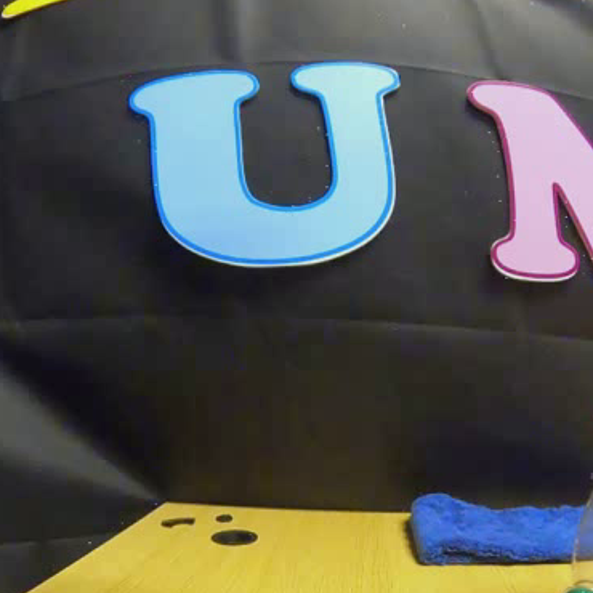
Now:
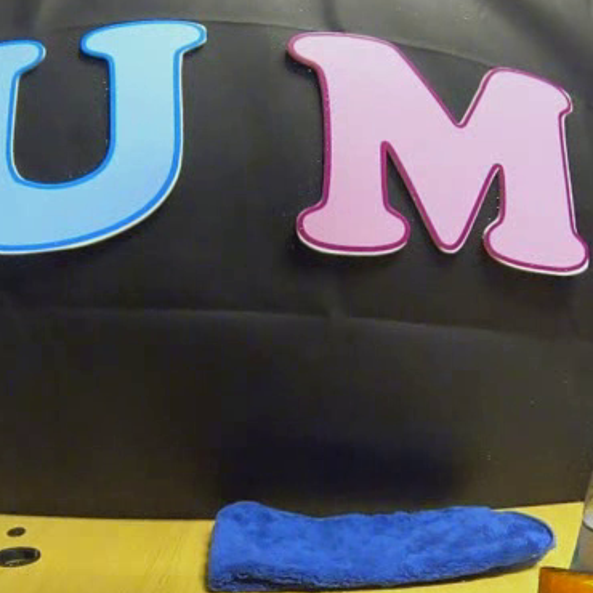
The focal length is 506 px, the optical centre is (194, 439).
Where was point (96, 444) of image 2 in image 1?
[314, 439]
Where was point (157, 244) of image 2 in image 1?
[373, 264]
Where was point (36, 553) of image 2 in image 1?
[252, 535]
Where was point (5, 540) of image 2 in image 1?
[217, 525]
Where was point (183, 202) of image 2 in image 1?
[395, 229]
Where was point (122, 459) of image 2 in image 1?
[336, 453]
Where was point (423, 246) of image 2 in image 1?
[589, 273]
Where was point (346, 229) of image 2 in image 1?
[530, 259]
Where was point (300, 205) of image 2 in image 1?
[492, 237]
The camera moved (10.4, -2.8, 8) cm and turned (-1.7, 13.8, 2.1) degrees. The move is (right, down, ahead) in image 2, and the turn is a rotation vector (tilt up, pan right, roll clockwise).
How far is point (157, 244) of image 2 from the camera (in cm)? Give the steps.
Same point in image 1: (373, 264)
Lens distortion: too large to triangulate
Depth by eye ≈ 44.8 cm
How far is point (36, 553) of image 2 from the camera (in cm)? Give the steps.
Same point in image 1: (252, 535)
Lens distortion: too large to triangulate
Depth by eye ≈ 52.1 cm
